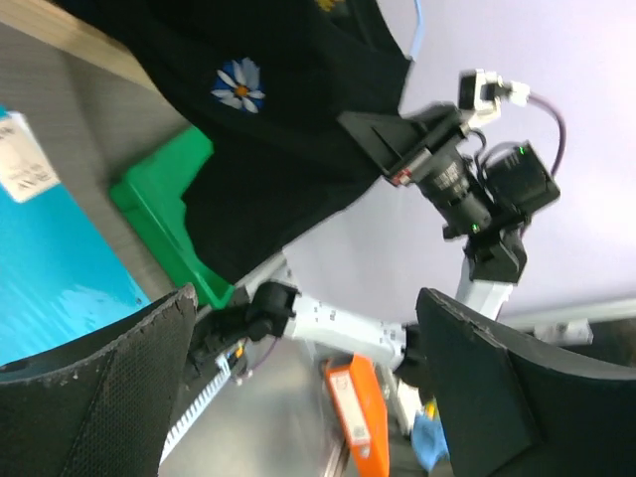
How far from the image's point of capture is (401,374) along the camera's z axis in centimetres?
61.6

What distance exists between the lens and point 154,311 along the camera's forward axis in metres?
0.112

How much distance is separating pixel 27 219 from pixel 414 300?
2.458 feet

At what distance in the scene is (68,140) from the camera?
503 millimetres

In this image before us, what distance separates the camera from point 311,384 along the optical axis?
0.948m

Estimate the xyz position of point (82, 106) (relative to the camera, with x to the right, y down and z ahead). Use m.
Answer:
(-0.328, -0.186, 0.536)

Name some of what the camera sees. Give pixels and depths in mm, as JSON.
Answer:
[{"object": "orange binder", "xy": [353, 407], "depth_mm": 951}, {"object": "shirt", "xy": [289, 119], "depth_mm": 432}]

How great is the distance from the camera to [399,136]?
410mm

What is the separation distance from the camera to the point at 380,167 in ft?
1.371

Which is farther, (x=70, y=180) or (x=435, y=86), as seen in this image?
(x=435, y=86)

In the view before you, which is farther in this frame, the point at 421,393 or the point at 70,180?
the point at 421,393

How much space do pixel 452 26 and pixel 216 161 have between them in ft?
1.710

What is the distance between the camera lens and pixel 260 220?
1.648 feet

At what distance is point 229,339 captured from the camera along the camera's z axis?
64.8 cm

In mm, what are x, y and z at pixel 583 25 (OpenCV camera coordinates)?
(452, -368, 659)

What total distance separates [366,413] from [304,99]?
804mm

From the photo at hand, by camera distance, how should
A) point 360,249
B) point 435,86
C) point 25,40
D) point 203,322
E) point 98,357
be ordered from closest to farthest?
point 98,357, point 25,40, point 203,322, point 435,86, point 360,249

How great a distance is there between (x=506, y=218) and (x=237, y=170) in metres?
0.329
